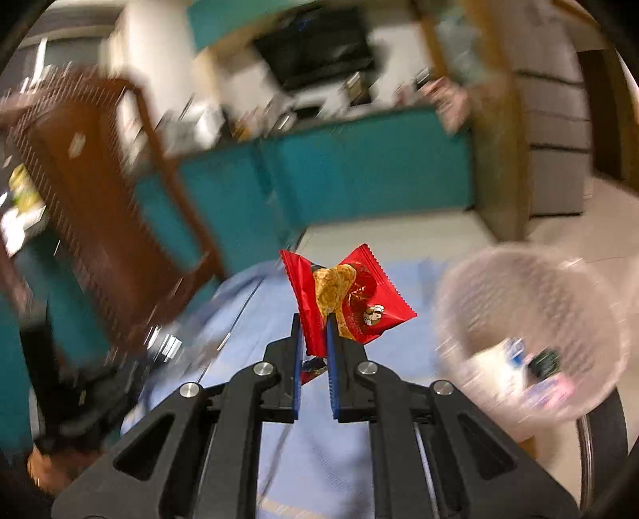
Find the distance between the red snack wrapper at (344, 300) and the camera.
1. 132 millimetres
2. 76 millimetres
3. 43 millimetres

1

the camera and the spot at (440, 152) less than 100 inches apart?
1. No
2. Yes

2

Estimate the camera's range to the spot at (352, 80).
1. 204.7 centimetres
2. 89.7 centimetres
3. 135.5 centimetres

3

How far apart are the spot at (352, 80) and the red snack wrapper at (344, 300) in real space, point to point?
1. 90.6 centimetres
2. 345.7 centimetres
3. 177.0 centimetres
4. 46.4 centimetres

3

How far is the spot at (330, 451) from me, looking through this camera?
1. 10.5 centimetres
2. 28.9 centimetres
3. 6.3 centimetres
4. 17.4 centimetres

4

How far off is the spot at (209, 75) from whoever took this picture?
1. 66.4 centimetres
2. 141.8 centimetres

2

